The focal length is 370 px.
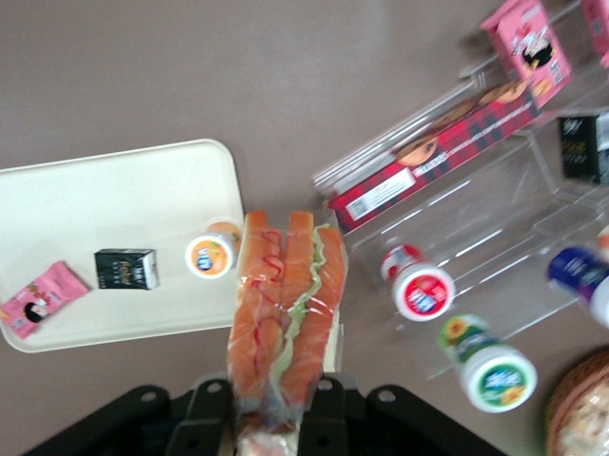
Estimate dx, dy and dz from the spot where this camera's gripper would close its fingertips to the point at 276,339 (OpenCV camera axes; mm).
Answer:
(-2, -13, -23)

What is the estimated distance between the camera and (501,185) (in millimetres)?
492

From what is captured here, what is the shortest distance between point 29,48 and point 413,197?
20.40 inches

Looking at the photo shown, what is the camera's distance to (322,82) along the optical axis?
0.46 m

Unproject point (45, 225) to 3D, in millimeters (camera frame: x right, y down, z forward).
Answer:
(-362, -4, 499)

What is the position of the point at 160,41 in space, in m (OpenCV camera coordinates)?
(-0.182, -0.231, 0.447)

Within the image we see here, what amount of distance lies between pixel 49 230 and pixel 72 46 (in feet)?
0.80

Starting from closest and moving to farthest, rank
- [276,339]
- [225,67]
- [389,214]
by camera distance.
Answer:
[276,339] < [225,67] < [389,214]

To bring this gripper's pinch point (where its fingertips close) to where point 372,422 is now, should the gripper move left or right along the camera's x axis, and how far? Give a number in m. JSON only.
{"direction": "right", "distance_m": 0.027}

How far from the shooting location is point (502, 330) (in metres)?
0.55

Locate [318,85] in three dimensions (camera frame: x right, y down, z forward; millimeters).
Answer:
(12, -181, 462)

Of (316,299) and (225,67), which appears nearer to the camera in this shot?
(316,299)

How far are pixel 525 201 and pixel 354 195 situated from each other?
0.28m

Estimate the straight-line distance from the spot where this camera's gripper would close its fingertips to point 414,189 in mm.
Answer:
275

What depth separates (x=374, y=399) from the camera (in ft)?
0.34

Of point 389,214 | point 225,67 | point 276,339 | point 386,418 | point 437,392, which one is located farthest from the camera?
point 437,392

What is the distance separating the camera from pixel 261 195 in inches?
19.49

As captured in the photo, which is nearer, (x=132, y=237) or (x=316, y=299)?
(x=316, y=299)

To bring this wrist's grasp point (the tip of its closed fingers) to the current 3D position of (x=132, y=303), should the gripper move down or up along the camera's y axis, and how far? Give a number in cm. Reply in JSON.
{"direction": "down", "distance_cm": 5.6}

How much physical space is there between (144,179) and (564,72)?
20.49 inches

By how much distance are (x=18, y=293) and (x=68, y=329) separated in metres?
0.09

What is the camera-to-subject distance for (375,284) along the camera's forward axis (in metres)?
0.53

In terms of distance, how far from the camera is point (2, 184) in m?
0.49

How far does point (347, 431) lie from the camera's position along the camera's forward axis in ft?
0.26

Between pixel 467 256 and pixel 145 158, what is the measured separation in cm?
46.0

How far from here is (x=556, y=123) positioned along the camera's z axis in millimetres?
395
